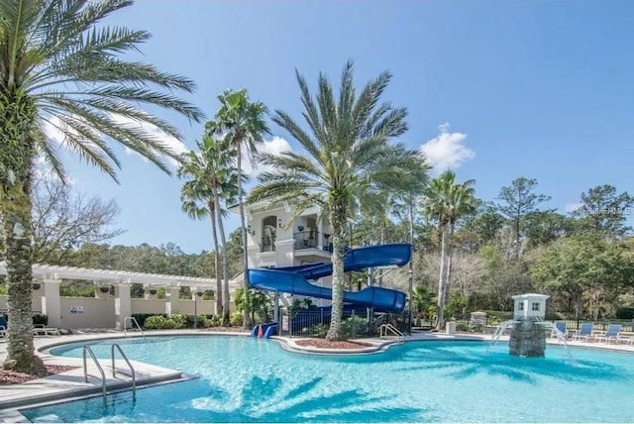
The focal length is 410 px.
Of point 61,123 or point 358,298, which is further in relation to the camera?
point 358,298

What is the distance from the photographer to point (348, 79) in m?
16.6

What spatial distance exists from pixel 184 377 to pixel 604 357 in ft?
56.9

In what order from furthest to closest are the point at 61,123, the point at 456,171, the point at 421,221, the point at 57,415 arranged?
1. the point at 421,221
2. the point at 456,171
3. the point at 61,123
4. the point at 57,415

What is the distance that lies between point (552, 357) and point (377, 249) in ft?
28.9

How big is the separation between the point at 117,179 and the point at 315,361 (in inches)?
350

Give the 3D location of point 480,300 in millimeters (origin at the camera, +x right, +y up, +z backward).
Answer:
(16658, -9009, -42094)

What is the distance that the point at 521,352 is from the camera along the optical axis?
16.6 meters

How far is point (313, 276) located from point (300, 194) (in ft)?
22.4

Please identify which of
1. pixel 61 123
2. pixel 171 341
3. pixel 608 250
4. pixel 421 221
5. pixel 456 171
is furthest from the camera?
pixel 421 221

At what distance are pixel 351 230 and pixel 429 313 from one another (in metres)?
9.93

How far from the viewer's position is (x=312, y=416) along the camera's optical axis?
26.5 feet

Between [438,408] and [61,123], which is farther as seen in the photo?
[61,123]

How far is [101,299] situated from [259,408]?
21315mm

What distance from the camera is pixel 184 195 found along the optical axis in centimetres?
2834

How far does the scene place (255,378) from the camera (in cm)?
1166

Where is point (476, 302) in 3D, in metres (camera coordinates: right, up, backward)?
(16.29, -9.23, -42.19)

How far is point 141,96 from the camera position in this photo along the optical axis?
10.3m

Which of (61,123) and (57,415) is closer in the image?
(57,415)

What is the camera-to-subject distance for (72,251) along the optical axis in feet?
96.3

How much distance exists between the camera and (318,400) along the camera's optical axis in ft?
30.4

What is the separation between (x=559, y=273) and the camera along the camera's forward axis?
31.9 meters

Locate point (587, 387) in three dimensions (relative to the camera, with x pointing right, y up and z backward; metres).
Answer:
(7.47, -4.85, -11.42)
